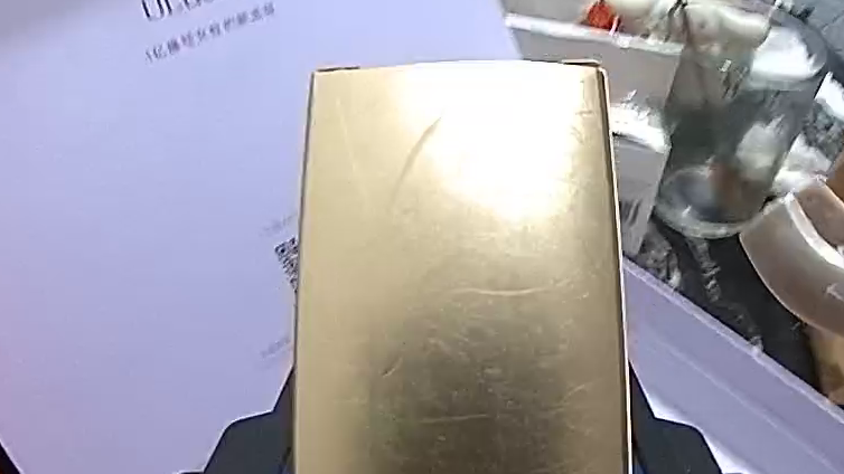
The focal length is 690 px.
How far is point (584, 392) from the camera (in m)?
0.085
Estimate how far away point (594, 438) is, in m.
0.083
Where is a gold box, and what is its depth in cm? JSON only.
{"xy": [461, 460], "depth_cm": 8.2}
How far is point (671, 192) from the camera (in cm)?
37.0
